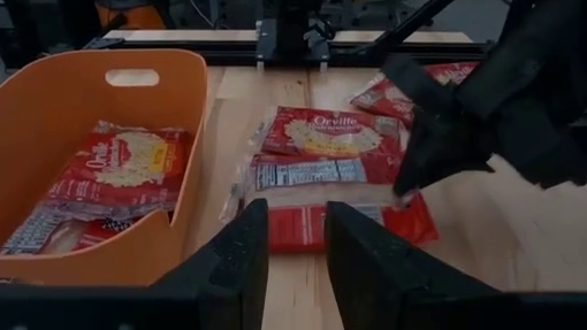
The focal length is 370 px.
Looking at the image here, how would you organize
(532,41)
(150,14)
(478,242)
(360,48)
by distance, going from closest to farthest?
(532,41)
(478,242)
(360,48)
(150,14)

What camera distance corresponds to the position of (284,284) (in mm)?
309

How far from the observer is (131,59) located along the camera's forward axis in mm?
395

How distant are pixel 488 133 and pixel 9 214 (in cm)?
41.1

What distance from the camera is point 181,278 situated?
0.202 feet

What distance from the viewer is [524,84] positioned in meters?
0.260

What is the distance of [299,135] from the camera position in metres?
0.455

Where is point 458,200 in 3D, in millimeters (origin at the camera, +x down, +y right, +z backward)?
(37, 169, -398)

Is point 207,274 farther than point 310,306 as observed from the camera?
No

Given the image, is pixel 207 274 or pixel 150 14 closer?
pixel 207 274

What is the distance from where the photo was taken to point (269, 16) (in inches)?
24.13

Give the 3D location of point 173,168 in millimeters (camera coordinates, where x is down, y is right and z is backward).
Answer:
(3, -113, -341)

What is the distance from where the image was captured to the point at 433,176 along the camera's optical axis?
342mm

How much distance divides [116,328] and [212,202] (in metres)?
0.354

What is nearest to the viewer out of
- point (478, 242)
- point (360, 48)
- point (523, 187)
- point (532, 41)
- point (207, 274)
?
point (207, 274)

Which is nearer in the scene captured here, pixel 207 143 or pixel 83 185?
pixel 83 185

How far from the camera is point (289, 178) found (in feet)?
1.264

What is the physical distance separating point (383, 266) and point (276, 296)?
0.818 feet

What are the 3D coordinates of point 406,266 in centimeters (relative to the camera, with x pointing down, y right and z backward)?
(1.8, 2.0, -6.9)

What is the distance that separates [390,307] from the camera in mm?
67

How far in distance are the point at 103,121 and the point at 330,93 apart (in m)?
0.327

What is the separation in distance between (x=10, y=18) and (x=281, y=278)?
321.3 cm

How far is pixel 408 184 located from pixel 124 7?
113.63 inches
